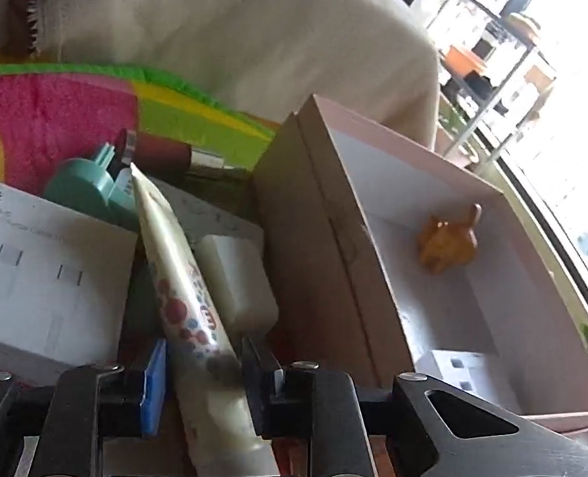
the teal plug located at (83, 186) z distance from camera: 187 millimetres
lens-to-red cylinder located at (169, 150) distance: 249 millimetres
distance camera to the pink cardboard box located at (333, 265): 215 millimetres
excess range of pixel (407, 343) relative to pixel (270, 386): 63 millimetres
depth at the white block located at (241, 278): 195 millimetres
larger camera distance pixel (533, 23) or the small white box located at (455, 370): Pixel (533, 23)
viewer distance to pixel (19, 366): 137 millimetres
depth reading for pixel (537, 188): 2289 millimetres
